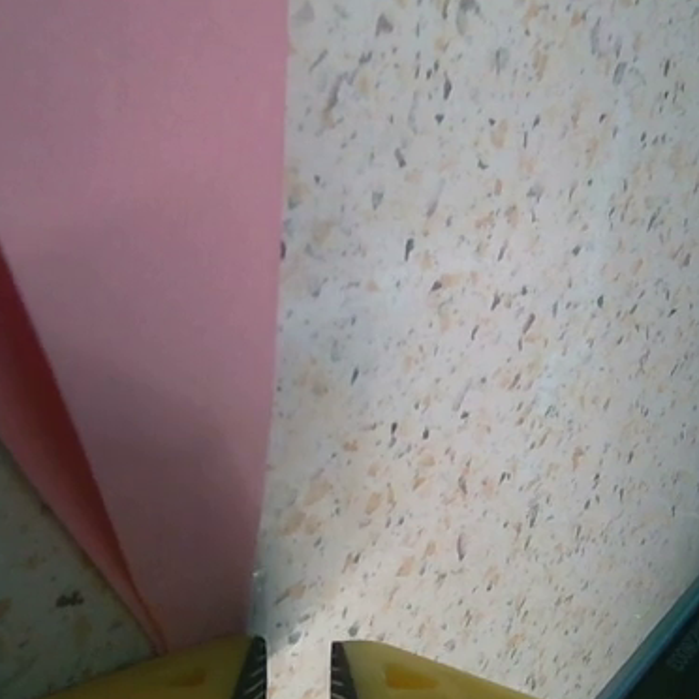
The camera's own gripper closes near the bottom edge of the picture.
Image-frame vertical shift to point the gripper at the pink paper at <109, 87>	up
the pink paper at <109, 87> lateral position vs fingertips (cm)	left: 1.5
